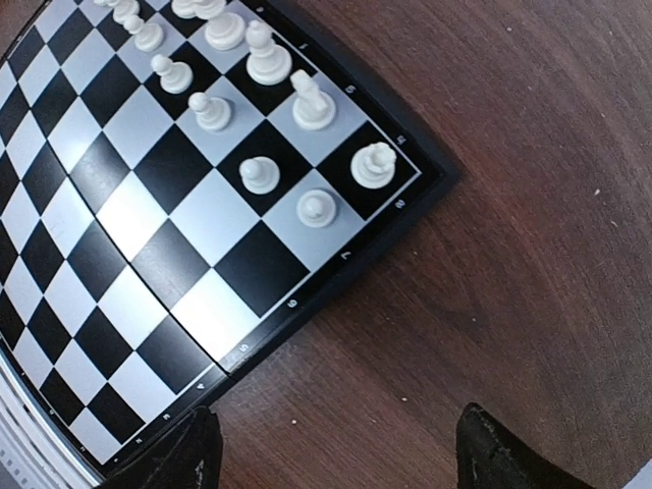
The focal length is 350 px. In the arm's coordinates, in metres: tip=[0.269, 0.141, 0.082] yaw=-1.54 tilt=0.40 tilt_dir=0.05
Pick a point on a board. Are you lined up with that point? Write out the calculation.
Board: pixel (155, 279)
Where the gripper would land: (337, 350)
Error right in the picture ≈ -0.085 m
Error up in the picture ≈ 0.038 m
Picture right, in the arm's axes = (cos(yaw), sin(yaw)) = (cos(-1.54), sin(-1.54)) = (0.031, -1.000)
Picture up, in the arm's axes = (-sin(yaw), cos(yaw)) = (1.000, 0.031)
Move = error right × picture right + error up × picture up = -0.085 × (0.031, -1.000) + 0.038 × (1.000, 0.031) = (0.035, 0.086) m
New position = tip + move = (0.269, 0.141) + (0.035, 0.086) = (0.304, 0.227) m
Distance to move = √(0.035² + 0.086²) = 0.093 m
Lined up (within 0.02 m)? 0.093 ≥ 0.02, so no
